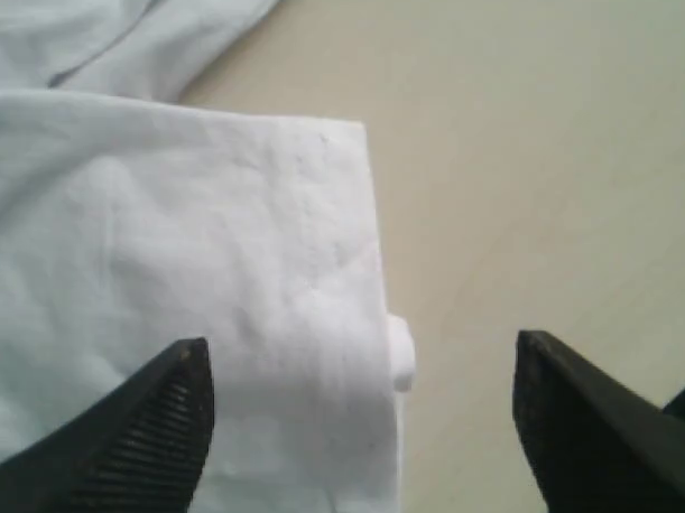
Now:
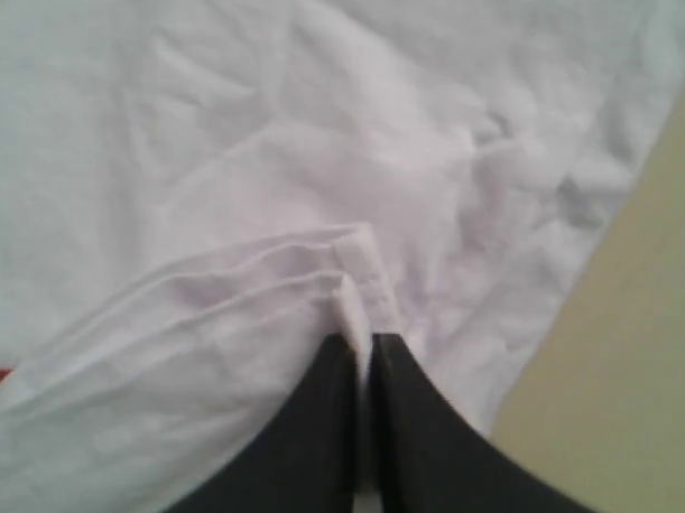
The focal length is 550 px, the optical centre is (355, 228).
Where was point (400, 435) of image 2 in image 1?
on the gripper
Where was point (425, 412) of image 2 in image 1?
on the gripper
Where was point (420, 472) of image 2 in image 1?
on the gripper
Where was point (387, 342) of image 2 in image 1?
on the gripper
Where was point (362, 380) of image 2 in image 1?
on the gripper
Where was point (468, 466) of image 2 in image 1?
on the gripper
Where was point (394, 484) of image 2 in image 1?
on the gripper
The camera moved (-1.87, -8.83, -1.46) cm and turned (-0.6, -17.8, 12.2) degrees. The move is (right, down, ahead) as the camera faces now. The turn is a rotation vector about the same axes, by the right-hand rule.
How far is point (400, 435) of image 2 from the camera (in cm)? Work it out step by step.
Match in image 1: it moves with the camera, so can't triangulate
Estimated depth: about 7.7 cm
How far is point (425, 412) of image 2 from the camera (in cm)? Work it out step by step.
Match in image 1: it moves with the camera, so can't triangulate
Estimated depth: about 8.4 cm
